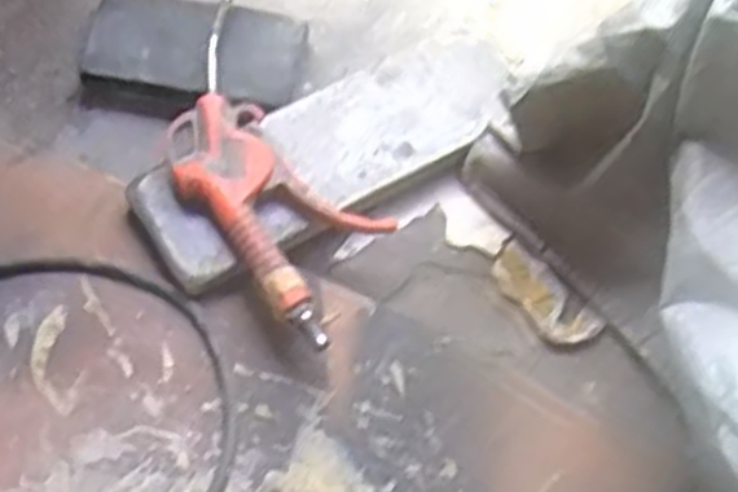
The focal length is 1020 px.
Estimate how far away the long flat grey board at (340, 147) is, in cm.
59.9
